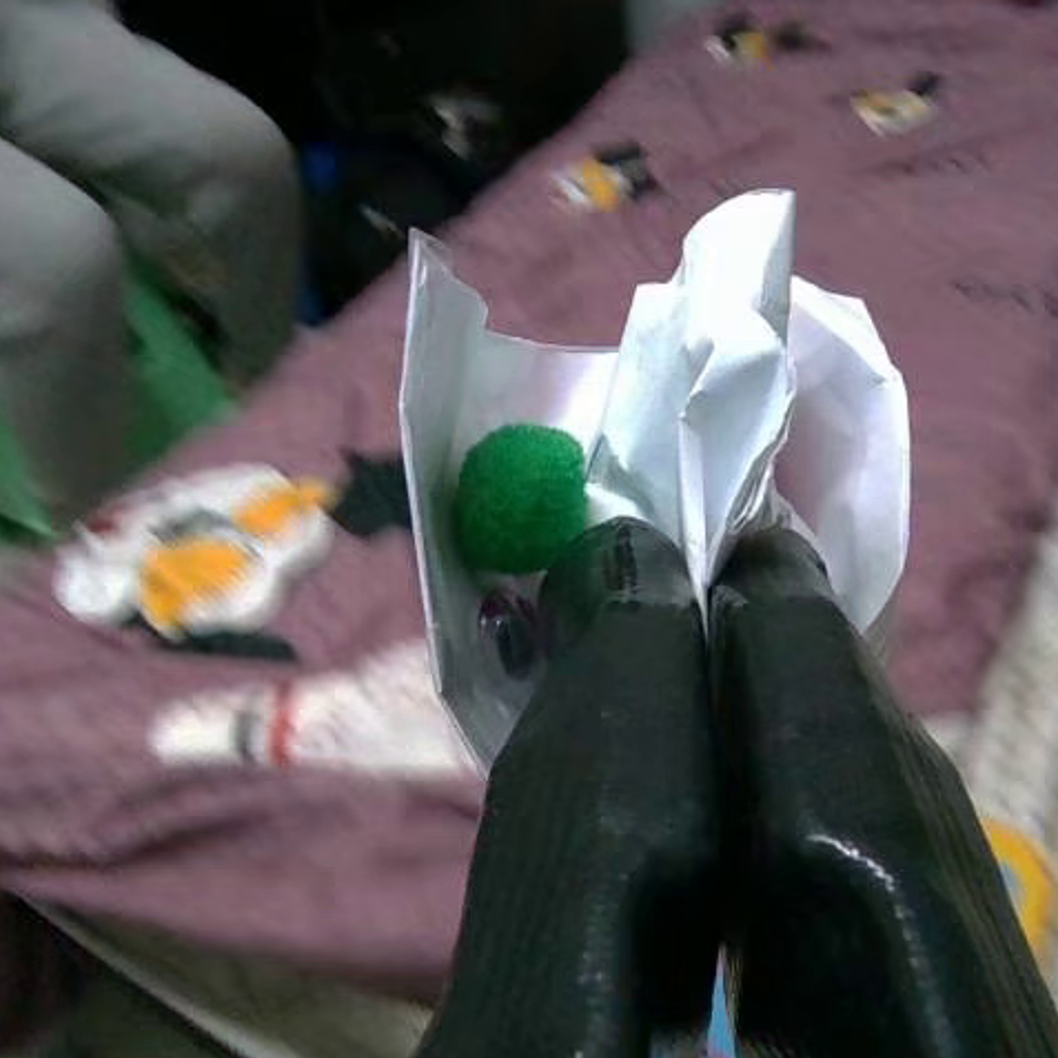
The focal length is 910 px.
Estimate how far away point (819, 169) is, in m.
0.926
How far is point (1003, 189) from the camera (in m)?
0.836
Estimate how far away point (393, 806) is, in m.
0.398
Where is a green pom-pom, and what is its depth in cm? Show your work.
Position in the image: (522, 477)
Edge pixels: (520, 424), (520, 573)
Size in the image = 573 - 424 = 149 px
True size: about 1.8 cm
Depth = focal length * true size / size in the image = 910 * 1.8 / 149 = 11.0 cm
